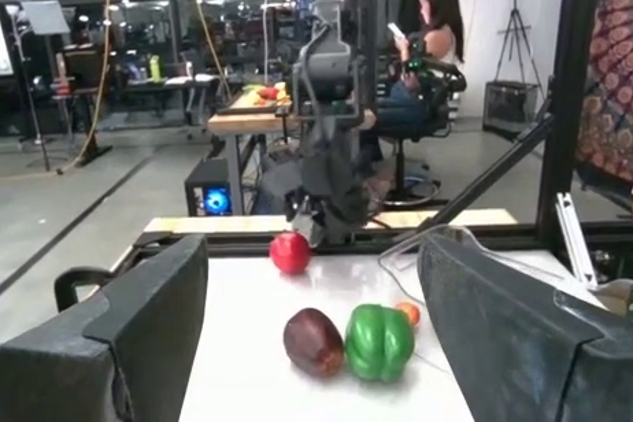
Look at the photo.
**Question:** In the image seen by the wrist camera, must the arm shift upward or downward to aim at the pepper?
**Answer:** Down.

**Question:** Does the pepper lie on the left-hand or right-hand side of the gripper?
**Answer:** Right.

**Question:** Teleop check — nudging the hand 200 mm forward, would it still be short of the pepper?
**Answer:** Yes.

